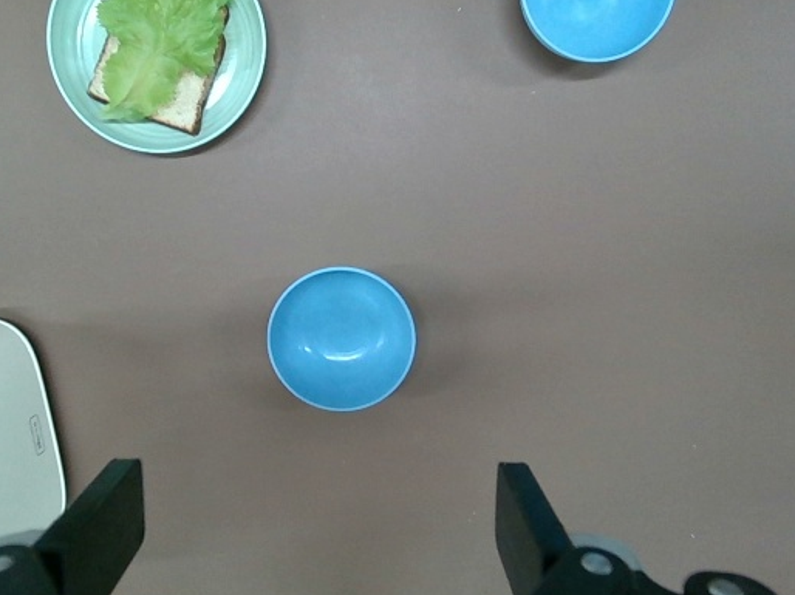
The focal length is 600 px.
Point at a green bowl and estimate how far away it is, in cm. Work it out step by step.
Pixel: (75, 34)
Endpoints: (47, 40), (265, 40)
Size in pixels = 265 - 47 = 218 px
True size ≈ 19.8 cm
Distance = focal length · true size / size in pixels = 600 · 19.8 / 218 = 54.5 cm
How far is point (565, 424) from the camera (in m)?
0.604
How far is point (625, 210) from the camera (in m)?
0.576
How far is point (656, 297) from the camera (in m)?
0.586
